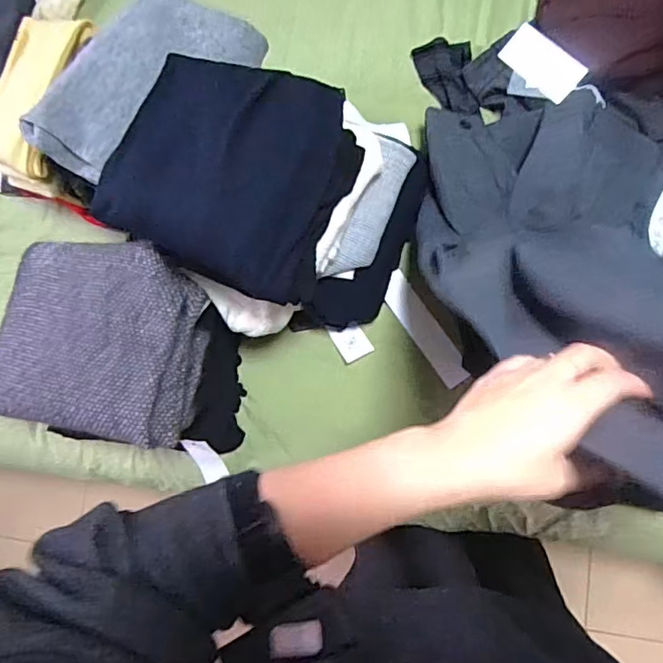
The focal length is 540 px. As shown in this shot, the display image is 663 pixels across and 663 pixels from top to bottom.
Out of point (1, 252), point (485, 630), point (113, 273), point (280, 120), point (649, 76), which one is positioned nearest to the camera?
point (485, 630)

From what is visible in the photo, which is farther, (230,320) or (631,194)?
(631,194)

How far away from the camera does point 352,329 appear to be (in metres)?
0.827

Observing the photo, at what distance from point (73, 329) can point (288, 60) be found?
0.547 metres

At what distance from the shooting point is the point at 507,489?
0.307 metres

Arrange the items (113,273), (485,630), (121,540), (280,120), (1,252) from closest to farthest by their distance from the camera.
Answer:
(121,540)
(485,630)
(280,120)
(113,273)
(1,252)

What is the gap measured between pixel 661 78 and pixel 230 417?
0.758 m

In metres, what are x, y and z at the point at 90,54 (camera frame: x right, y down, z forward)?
(-0.283, -0.325, 0.640)

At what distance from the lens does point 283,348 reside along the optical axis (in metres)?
0.828

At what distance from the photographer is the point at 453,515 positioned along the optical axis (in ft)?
2.600

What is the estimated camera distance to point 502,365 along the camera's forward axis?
369 millimetres

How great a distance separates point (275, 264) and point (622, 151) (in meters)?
0.504

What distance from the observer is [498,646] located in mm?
443

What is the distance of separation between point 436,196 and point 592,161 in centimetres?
19.8

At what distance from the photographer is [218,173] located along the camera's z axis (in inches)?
22.47

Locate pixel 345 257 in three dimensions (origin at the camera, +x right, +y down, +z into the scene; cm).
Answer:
(1.7, -9.7, 71.1)

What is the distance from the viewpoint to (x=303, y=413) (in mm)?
806

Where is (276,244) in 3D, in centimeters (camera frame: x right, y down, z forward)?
(-5.8, -9.1, 57.2)

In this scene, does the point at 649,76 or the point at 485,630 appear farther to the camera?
the point at 649,76

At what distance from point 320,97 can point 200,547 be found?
0.476 metres

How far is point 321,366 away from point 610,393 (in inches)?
20.45

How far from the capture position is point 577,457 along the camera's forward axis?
31.3cm

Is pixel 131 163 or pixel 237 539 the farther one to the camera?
pixel 131 163
